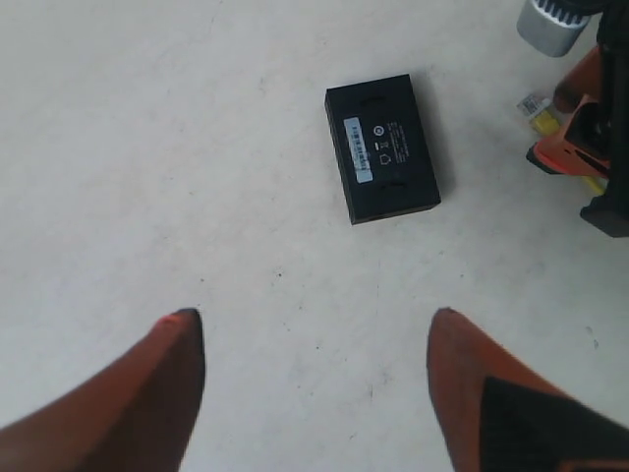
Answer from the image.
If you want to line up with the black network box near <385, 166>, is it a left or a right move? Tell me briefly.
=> Easy: right.
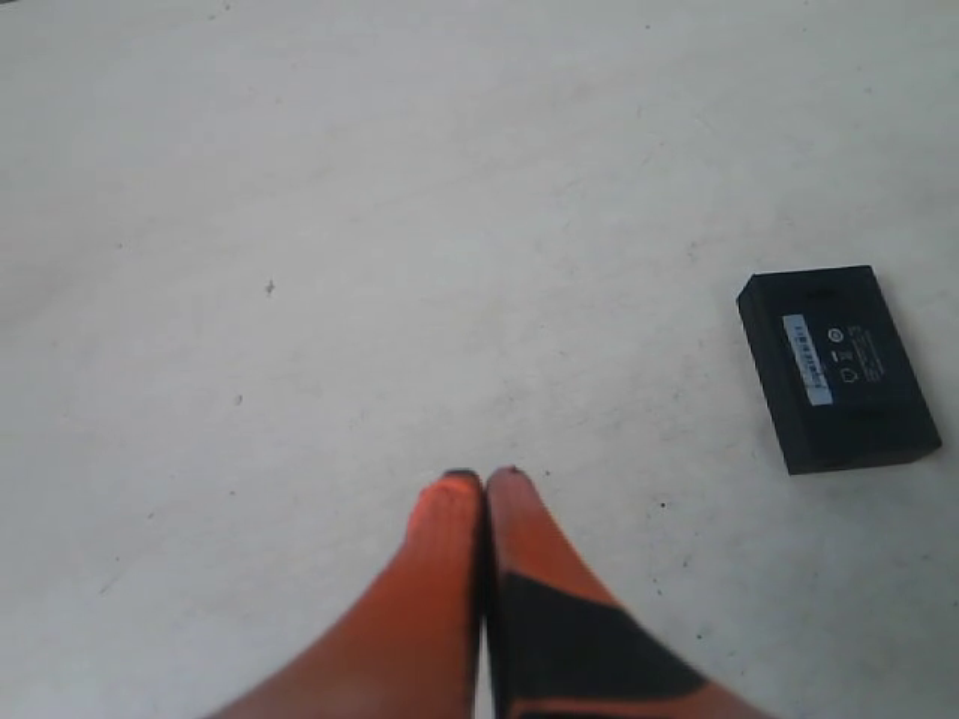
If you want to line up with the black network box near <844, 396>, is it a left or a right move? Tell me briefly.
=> Easy: right.
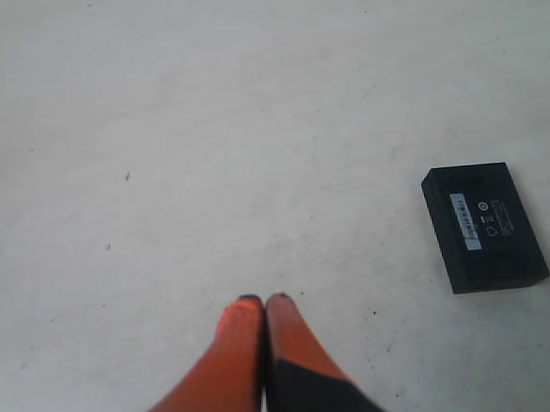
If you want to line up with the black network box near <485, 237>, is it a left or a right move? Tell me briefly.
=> Easy: right.
